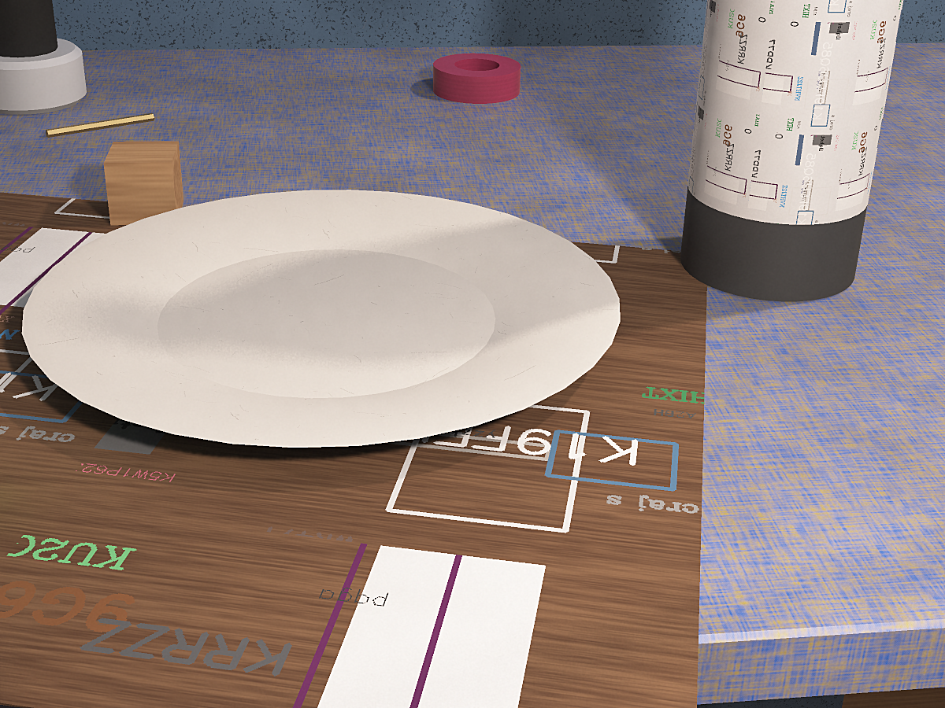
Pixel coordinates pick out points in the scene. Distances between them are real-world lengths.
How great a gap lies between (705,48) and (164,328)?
0.282m

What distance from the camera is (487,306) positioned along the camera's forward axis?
24.03 inches

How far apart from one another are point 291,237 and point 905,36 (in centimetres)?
64.6

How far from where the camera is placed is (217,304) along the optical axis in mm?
606

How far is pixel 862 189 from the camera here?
62.1cm

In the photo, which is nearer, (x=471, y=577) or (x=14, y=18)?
(x=471, y=577)

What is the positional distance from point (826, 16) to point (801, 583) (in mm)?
263

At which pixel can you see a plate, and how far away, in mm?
[320,318], 595 mm

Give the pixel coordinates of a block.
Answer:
[142, 180]

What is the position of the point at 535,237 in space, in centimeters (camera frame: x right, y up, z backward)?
(3.2, 5.9, -66.0)

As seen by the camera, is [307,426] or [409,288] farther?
[409,288]

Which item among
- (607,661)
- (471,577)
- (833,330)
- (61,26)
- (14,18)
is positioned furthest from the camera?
(61,26)

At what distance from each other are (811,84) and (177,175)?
1.100 ft

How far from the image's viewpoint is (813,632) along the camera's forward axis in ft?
1.368

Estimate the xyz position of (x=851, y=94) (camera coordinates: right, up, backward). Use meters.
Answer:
(0.170, 0.117, -0.588)

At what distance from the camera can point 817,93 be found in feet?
1.917

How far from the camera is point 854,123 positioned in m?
0.596

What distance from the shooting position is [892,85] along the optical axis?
3.196ft

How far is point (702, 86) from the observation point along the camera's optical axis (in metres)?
0.623
